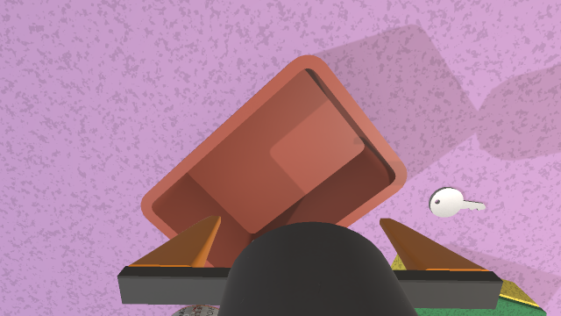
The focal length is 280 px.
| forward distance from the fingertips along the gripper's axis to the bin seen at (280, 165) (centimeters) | 7.9 |
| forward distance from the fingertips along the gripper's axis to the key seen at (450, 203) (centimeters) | 7.9 |
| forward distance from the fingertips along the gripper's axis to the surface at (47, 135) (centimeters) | 8.2 |
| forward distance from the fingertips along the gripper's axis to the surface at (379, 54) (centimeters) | 8.0 |
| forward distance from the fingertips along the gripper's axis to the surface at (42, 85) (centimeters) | 8.1 |
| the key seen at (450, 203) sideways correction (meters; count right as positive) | 0.127 |
